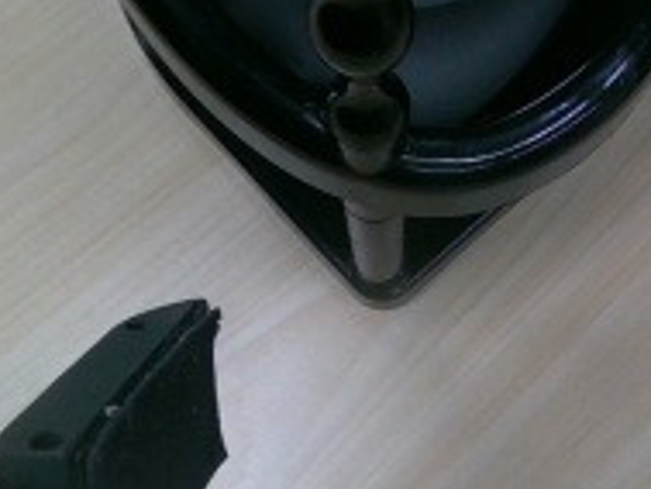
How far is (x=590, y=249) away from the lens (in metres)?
0.251

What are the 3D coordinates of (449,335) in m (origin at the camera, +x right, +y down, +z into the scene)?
(0.042, 0.031, 0.247)

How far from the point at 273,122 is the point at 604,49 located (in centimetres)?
7.1

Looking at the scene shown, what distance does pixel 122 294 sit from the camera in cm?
26.0

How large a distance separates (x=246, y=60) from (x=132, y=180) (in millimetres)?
134

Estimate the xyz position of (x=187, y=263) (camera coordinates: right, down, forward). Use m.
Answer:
(-0.046, 0.007, 0.261)

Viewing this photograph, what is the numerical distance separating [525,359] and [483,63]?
0.113 m

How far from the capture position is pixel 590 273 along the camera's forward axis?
0.817ft

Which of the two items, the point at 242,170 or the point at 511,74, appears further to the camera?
the point at 242,170

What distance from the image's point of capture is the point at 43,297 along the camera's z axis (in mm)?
262

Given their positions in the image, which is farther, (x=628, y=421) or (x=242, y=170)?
(x=242, y=170)

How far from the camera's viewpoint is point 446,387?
9.53 inches

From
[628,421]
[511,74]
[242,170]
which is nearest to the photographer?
[511,74]

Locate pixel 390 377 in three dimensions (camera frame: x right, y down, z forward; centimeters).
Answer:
(2.2, 4.4, 24.5)

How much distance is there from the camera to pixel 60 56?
28.8 centimetres

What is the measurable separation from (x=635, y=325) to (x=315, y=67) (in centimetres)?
15.4

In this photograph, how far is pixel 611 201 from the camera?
0.840 feet

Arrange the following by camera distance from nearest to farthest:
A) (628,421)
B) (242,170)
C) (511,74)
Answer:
(511,74) < (628,421) < (242,170)

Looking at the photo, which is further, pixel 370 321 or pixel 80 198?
pixel 80 198

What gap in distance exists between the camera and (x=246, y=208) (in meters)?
0.265

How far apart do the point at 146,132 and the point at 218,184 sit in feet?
0.108

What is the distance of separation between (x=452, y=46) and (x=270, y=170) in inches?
4.05

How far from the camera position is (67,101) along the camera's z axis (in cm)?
28.2
